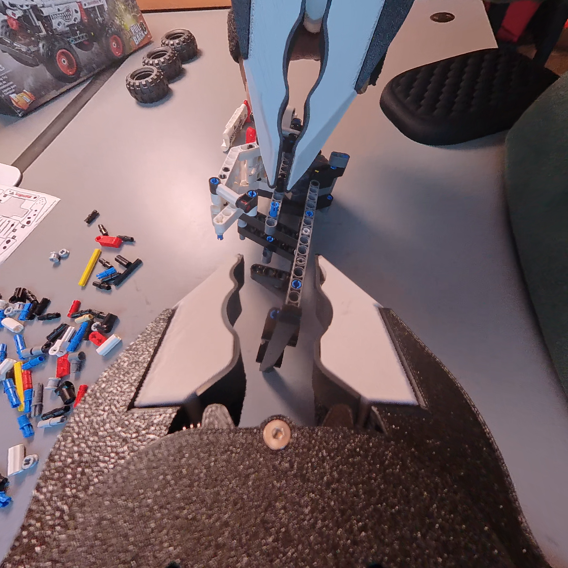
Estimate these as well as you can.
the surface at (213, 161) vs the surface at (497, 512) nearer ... surface at (497, 512)
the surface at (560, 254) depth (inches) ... 6.1
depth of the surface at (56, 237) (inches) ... 9.8
